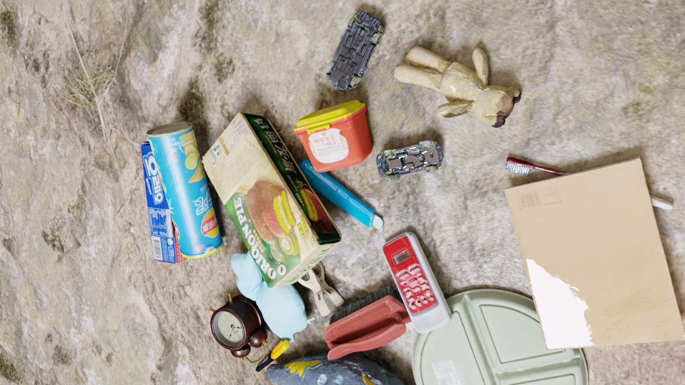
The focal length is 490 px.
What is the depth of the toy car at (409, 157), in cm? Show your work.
Edge pixels: (377, 168), (442, 152)
Actual size ≈ 8.9 cm
Apparent size = √((442 − 377)² + (168 − 152)²) = 67 px
Distance from the camera = focal length × actual size / apparent size = 490 × 8.9 / 67 = 65.1 cm
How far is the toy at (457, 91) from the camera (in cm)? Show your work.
Edge pixels: (394, 69), (520, 98)
Actual size ≈ 15.9 cm
Apparent size = √((520 − 394)² + (98 − 69)²) = 129 px
Distance from the camera = focal length × actual size / apparent size = 490 × 15.9 / 129 = 60.4 cm
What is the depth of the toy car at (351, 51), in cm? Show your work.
Edge pixels: (372, 15), (336, 88)
Actual size ≈ 10.9 cm
Apparent size = √((372 − 336)² + (88 − 15)²) = 81 px
Distance from the camera = focal length × actual size / apparent size = 490 × 10.9 / 81 = 65.9 cm
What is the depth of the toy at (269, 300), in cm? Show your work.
Edge pixels: (238, 253), (300, 331)
Actual size ≈ 16.2 cm
Apparent size = √((300 − 238)² + (331 − 253)²) = 100 px
Distance from the camera = focal length × actual size / apparent size = 490 × 16.2 / 100 = 79.4 cm
